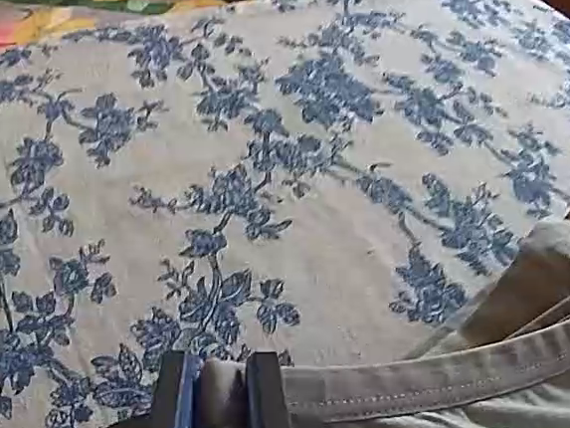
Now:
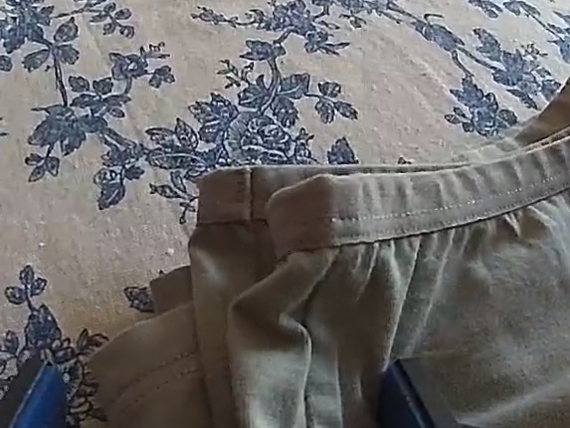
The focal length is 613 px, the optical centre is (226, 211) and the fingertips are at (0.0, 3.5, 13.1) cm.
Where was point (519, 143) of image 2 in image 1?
[467, 341]
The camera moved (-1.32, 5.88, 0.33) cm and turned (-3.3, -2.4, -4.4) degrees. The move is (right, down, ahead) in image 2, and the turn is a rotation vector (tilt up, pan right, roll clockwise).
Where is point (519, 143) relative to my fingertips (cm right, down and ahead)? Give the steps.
In image 1: (467, 341)
Lens distortion: too large to triangulate
Estimated depth ≈ 18.3 cm
Right of the camera ≈ 9.6 cm
Down from the camera ≈ -2.2 cm
Offset = (right, down, depth) - fingertips = (9.6, -2.2, 18.3) - (0.0, 3.5, 13.1) = (9.6, -5.7, 5.2) cm
Between the fingers? no
